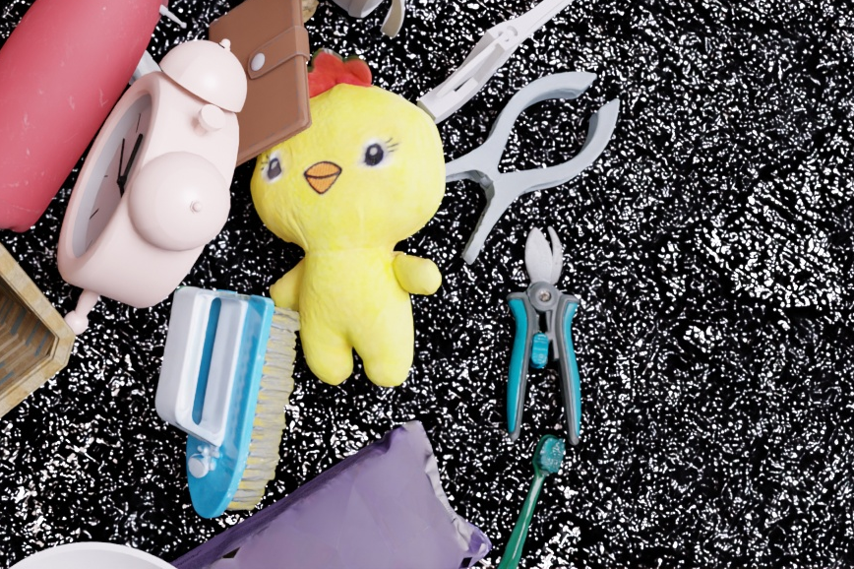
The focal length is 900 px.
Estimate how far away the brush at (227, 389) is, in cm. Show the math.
Edges: (240, 293), (202, 517)
Real span parallel to the image plane: about 13.7 cm
Span in pixels = sqrt((240 - 202)^2 + (517 - 293)^2) = 227 px
Depth = focal length * real span / span in pixels = 900 * 13.7 / 227 = 54.3 cm
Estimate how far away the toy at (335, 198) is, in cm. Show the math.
Edges: (347, 59), (335, 385)
Real span parallel to the image plane: about 20.7 cm
Span in pixels = sqrt((347 - 335)^2 + (385 - 59)^2) = 326 px
Depth = focal length * real span / span in pixels = 900 * 20.7 / 326 = 57.1 cm
